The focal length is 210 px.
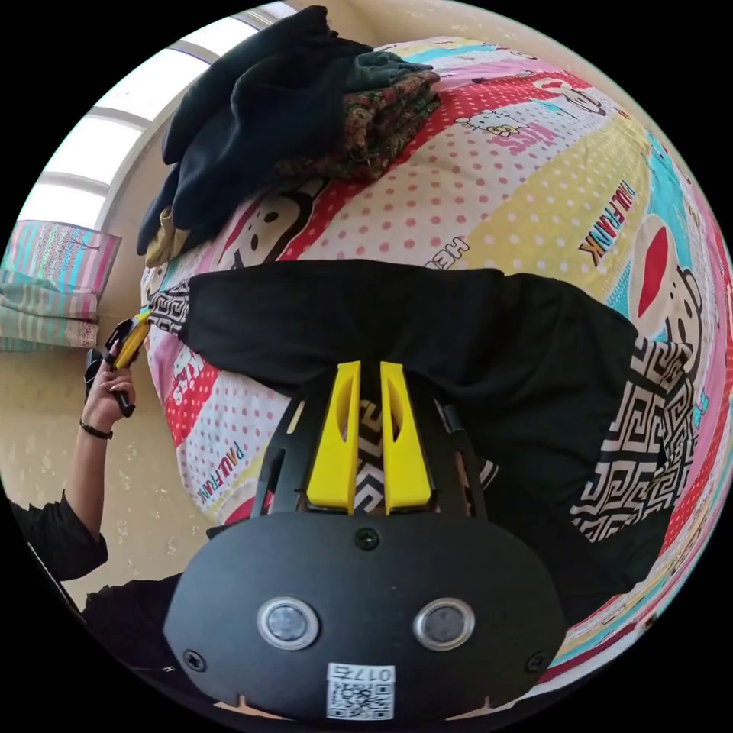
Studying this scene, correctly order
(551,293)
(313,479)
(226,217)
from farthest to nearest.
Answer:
1. (226,217)
2. (551,293)
3. (313,479)

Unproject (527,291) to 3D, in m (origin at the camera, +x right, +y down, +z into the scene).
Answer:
(0.094, -0.049, 0.098)

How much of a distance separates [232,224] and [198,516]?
406 millimetres

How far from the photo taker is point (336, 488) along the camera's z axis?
0.062 metres

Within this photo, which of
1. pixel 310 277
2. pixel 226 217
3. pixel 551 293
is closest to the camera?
pixel 551 293

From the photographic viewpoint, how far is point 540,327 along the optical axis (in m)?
0.096

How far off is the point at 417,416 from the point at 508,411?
6.4 centimetres

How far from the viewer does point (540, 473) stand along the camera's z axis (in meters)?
0.097

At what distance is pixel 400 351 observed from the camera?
13.0 cm

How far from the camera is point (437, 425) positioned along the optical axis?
0.082 meters

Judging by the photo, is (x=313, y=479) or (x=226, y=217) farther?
(x=226, y=217)

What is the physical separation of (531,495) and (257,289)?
0.842ft

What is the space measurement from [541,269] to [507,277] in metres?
0.028

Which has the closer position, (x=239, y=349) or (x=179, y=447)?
(x=239, y=349)

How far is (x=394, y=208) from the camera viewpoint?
0.423 feet

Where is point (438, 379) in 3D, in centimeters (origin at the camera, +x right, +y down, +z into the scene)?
(4.1, 0.3, 11.9)

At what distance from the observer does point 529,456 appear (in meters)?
0.101

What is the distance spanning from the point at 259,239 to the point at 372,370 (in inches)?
7.35

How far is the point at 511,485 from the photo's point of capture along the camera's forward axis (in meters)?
0.103

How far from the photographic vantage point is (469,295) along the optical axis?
0.108 metres

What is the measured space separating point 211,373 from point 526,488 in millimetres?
299

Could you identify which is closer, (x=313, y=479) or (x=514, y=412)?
(x=313, y=479)

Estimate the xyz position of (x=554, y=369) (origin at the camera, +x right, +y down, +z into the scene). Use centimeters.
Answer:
(10.5, -0.3, 9.2)
